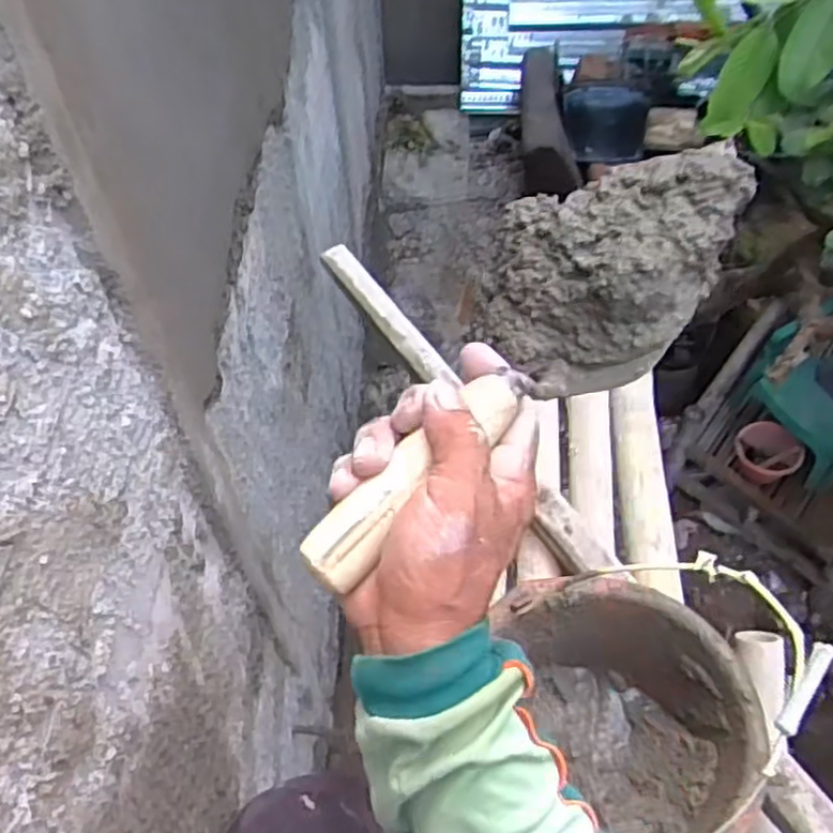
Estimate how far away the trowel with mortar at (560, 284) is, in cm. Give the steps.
Edges: (321, 253), (722, 253)
Real span ≈ 20.3 cm
Span in pixels = 722 − 321 = 401 px
Focal length ≈ 790 px
Distance from the camera = focal length × real span ÷ span in pixels = 790 × 20.3 ÷ 401 = 40.0 cm
